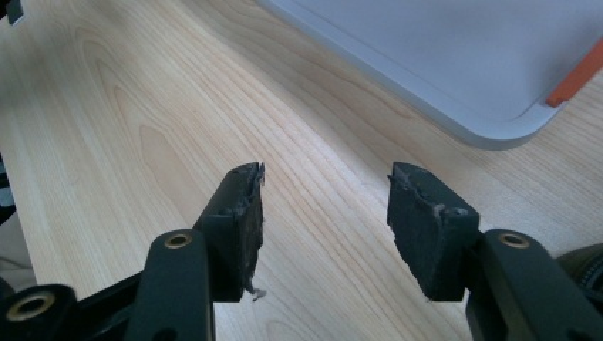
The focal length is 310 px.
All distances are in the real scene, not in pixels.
distance from the spot at (319, 29) to the spot at (381, 128) is roughly 79 mm
The photo places the spot at (495, 76) at a depth of 153 mm.
Of the orange clip seen at (576, 78) and the spot at (138, 228), the one farther from the camera is the spot at (138, 228).
Straight-line distance, the orange clip seen at (576, 78) to the spot at (66, 320): 182 mm.
In this image, the depth of the spot at (381, 128) is roughly 174 mm.
The spot at (472, 188) has a depth from the camera of 149 mm.
